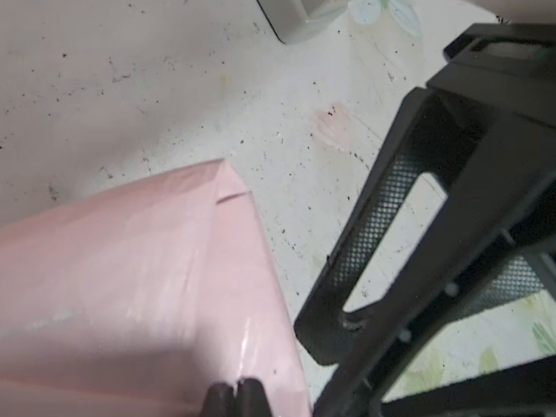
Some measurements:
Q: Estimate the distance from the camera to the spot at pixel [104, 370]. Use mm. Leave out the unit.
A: 91
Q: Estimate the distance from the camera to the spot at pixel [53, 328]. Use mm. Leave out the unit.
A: 86
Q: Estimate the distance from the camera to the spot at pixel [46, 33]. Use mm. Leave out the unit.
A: 223
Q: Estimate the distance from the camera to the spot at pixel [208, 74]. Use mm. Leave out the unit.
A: 277
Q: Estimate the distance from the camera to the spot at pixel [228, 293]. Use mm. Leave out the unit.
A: 107
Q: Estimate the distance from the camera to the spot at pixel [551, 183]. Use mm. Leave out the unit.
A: 94
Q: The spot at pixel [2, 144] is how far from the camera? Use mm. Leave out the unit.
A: 205
